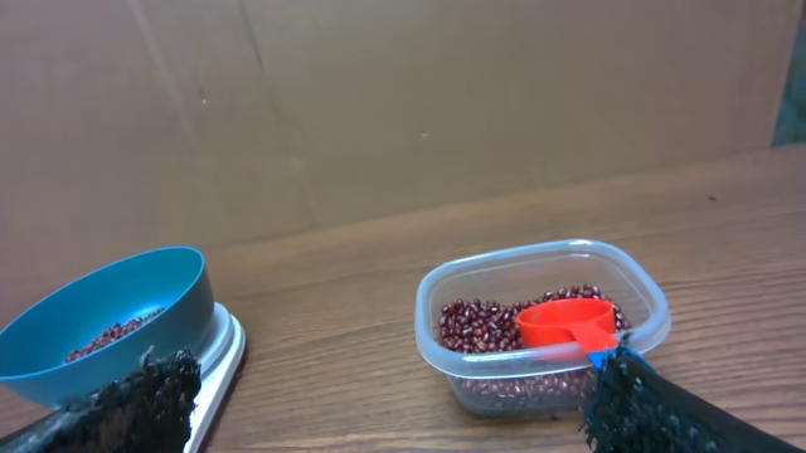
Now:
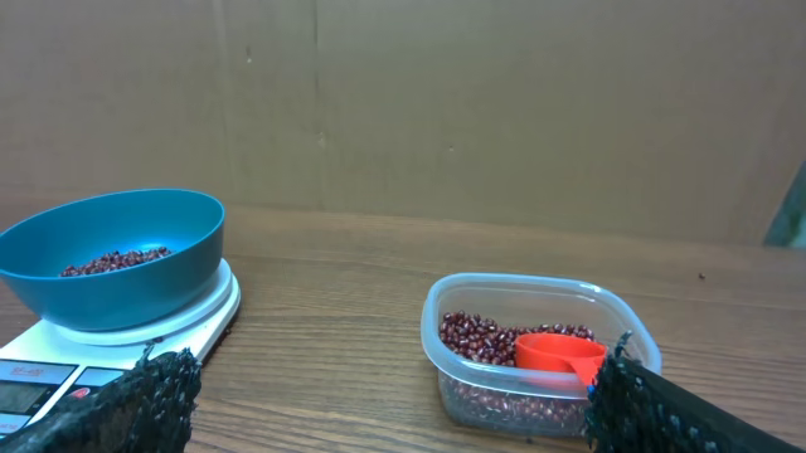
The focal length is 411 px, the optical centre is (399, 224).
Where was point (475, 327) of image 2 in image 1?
[476, 313]
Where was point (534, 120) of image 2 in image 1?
[499, 83]
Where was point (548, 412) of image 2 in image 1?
[563, 385]
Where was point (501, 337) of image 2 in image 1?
[506, 317]
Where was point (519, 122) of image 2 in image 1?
[484, 90]
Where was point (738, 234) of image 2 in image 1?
[743, 143]
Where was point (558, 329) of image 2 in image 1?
[562, 293]
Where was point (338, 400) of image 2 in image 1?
[354, 421]
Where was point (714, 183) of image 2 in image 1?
[703, 97]
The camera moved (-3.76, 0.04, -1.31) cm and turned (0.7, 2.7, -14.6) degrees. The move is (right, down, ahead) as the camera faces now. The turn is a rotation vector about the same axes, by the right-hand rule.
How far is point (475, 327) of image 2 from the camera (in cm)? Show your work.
In image 1: (476, 313)
Lens distortion: small
Without the rotation = (476, 313) rotated by (-0.7, -2.7, 14.6) degrees = (431, 332)
Parallax in x = 431 - 475 = -44 px
Pixels from centre = 431 - 399 = 32 px
Depth = (focal length × move right - pixels from centre × move ahead) / parallax = (411 × (-3.76) - 32 × (-1.31)) / (-44) = (-1545.36 - (-41.92)) / (-44) = -1503.44 / (-44) = 34.2 cm
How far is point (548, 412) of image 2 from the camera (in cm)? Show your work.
In image 1: (563, 385)
Lens distortion: small
Without the rotation = (563, 385) rotated by (-0.7, -2.7, 14.6) degrees = (496, 422)
Parallax in x = 496 - 548 = -52 px
Pixels from centre = 496 - 399 = 97 px
Depth = (focal length × move right - pixels from centre × move ahead) / parallax = (411 × (-3.76) - 97 × (-1.31)) / (-52) = (-1545.36 - (-127.07)) / (-52) = -1418.29 / (-52) = 27.3 cm
